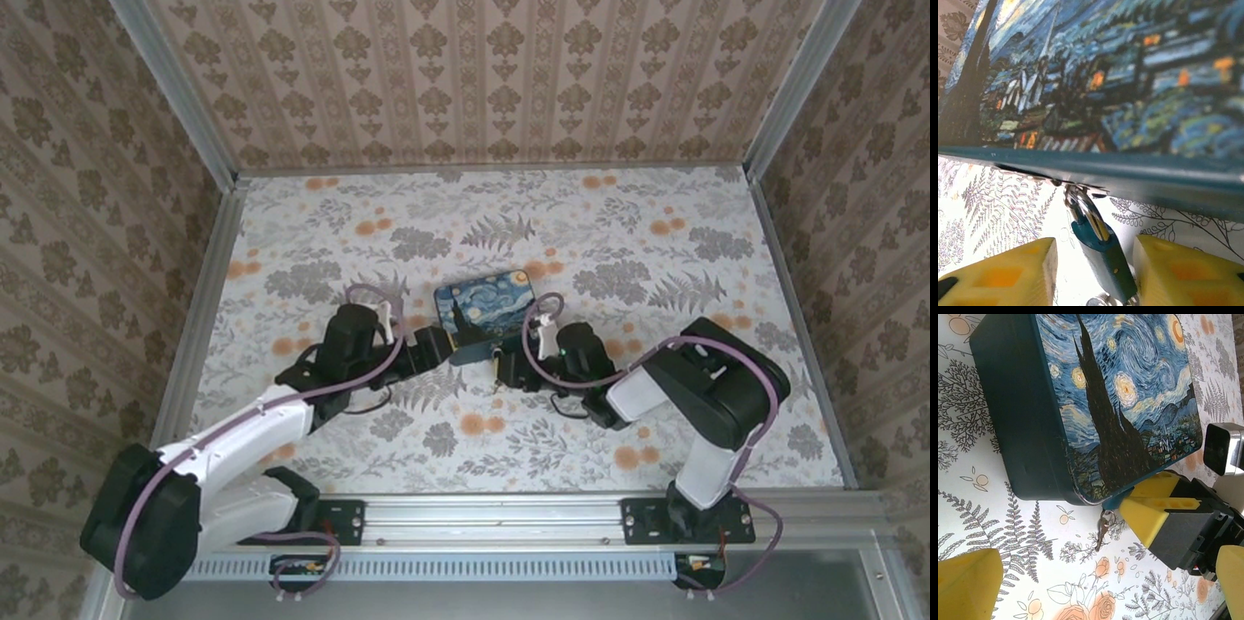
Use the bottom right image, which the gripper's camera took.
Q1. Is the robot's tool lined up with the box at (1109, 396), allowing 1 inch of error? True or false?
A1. False

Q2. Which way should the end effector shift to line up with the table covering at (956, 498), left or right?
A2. Left

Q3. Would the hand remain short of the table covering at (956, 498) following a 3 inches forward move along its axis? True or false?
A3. False

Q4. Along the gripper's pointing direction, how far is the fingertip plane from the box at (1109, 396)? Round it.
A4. About 3 inches

